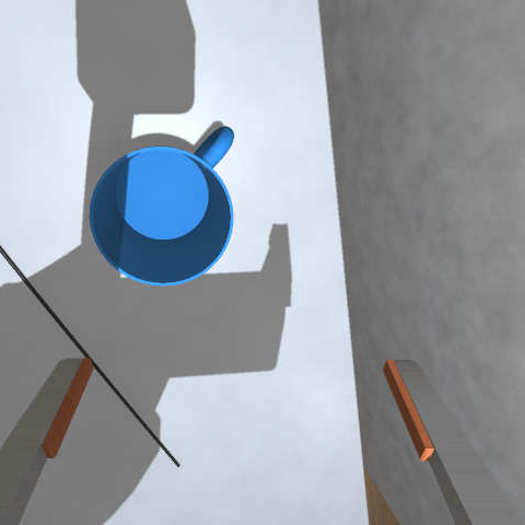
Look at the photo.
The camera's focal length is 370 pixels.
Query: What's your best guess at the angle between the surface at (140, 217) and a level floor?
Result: 0°
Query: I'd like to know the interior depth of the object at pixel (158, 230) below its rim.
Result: 3.7 inches
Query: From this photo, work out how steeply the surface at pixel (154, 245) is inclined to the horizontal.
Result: 88°
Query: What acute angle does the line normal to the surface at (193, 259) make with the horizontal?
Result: 1°
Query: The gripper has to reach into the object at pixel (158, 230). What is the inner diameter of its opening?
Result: 3.1 inches
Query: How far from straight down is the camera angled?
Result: 24°
